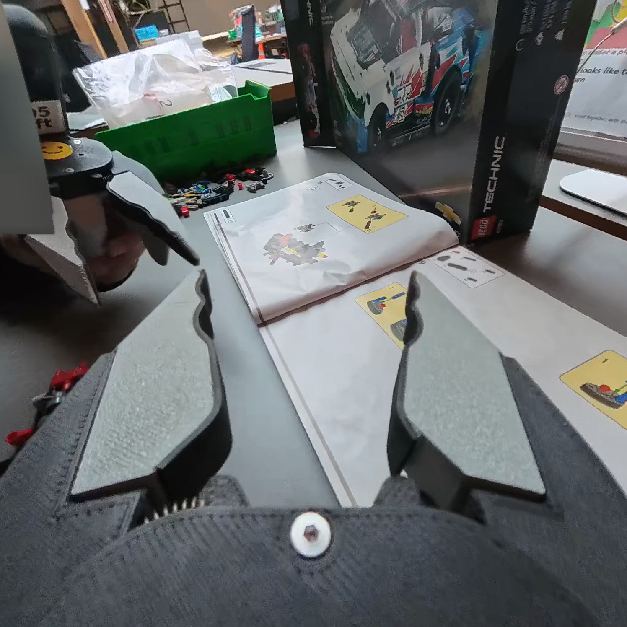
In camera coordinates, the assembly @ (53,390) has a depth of 0.222m.
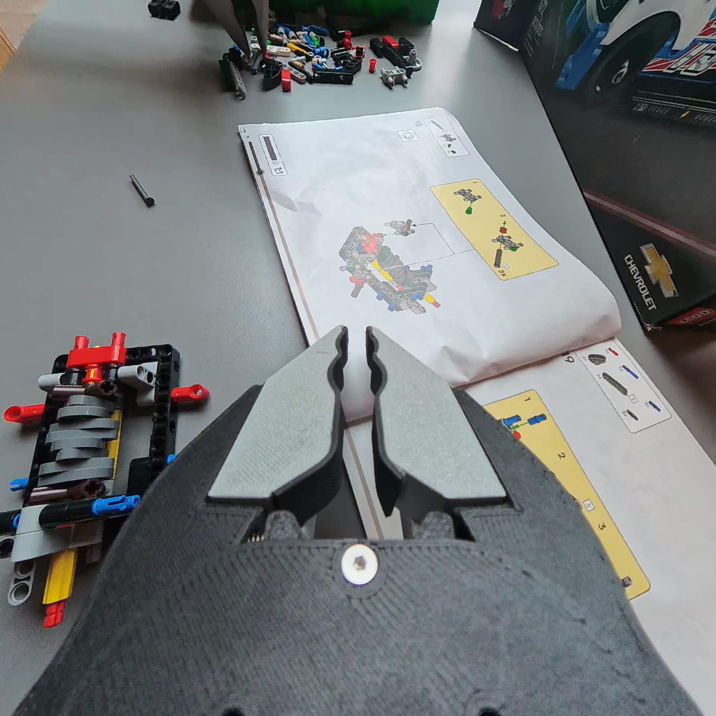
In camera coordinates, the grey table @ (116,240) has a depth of 0.197m.
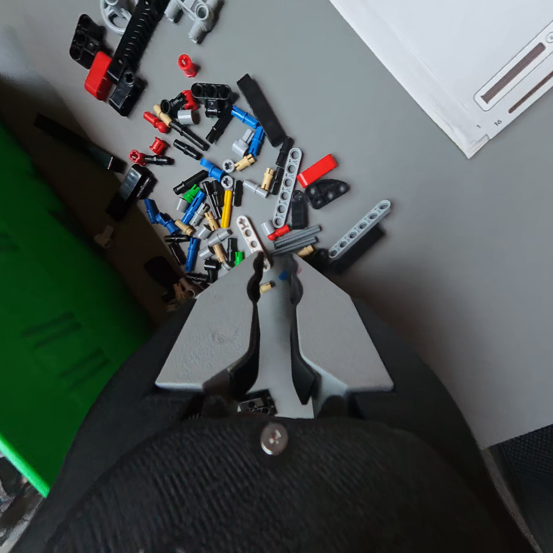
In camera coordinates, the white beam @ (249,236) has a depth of 0.152m.
